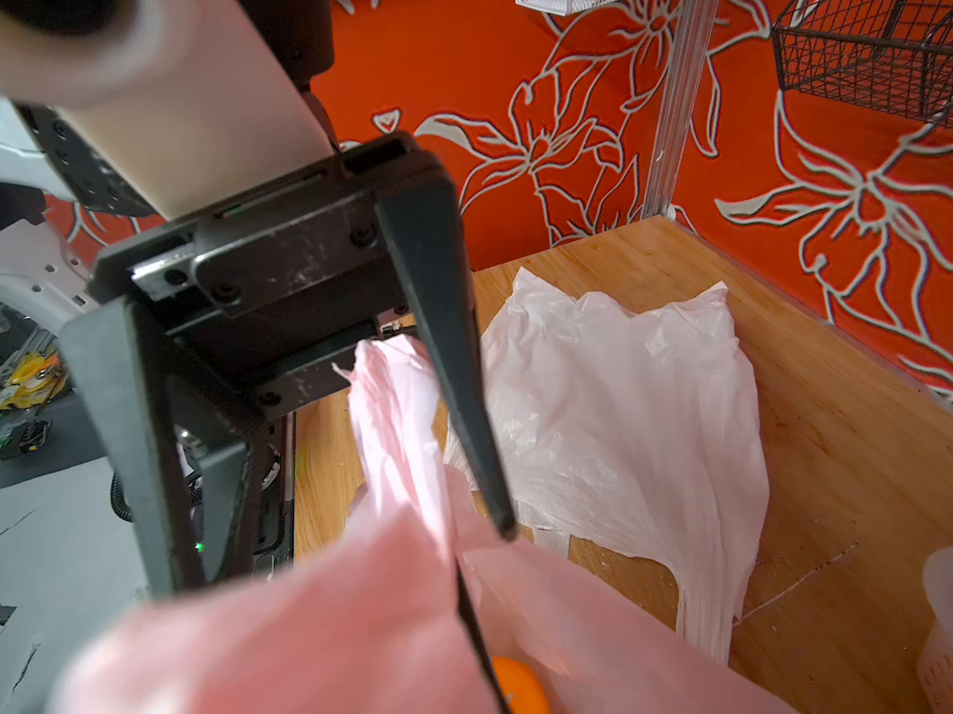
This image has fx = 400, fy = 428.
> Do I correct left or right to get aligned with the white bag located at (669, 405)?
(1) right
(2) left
1
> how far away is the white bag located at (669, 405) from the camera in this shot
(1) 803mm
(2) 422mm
2
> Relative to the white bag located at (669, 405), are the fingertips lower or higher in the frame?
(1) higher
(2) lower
2
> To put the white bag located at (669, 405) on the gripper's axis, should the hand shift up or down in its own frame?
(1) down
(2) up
1
